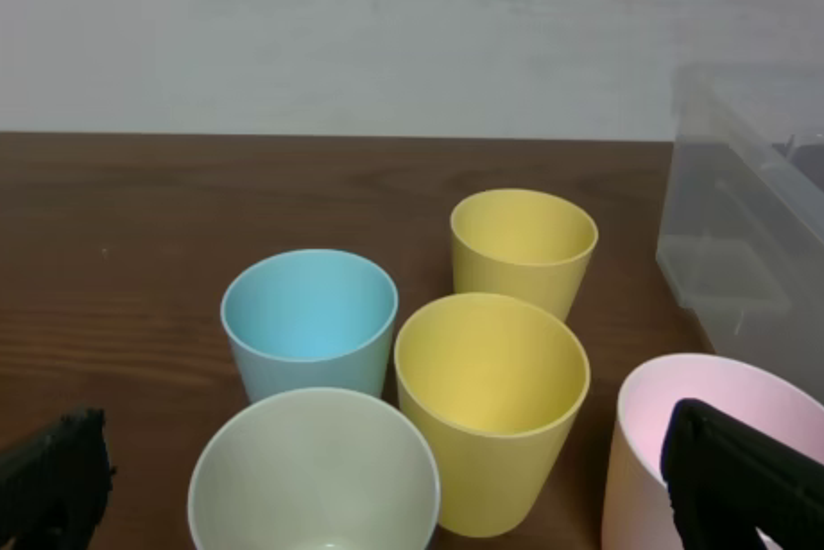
> Looking at this image, would you say the container at pixel x=803, y=237 sits more than 100 millimeters from the gripper's fingertips in a direct line? Answer yes or no.
yes
> Would the pink cup at pixel x=747, y=391 have to shift to the right or to the left to be centred horizontally in the shot?
left
> Where is the container at pixel x=803, y=237 vertically in the frame compared to the pink cup at pixel x=747, y=391, up or down?
up
